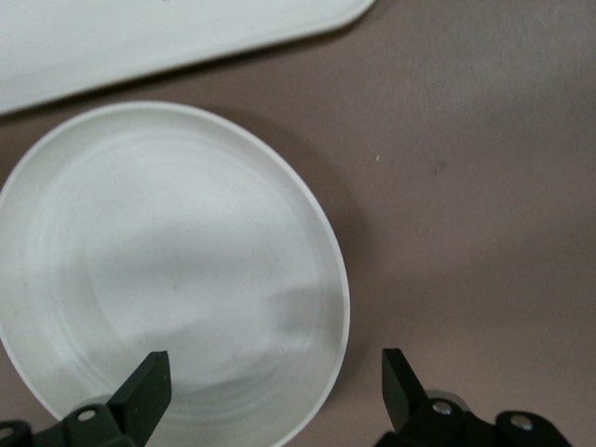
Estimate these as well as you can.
how far up or down should you move the gripper, in its own frame, to line up on the plate at pixel (158, 230)? Roughly is fine.
5cm up relative to the gripper axis.
How far ahead along the tool axis is the plate at pixel (158, 230) from the TCP? Roughly is fine.
The plate at pixel (158, 230): 4cm.
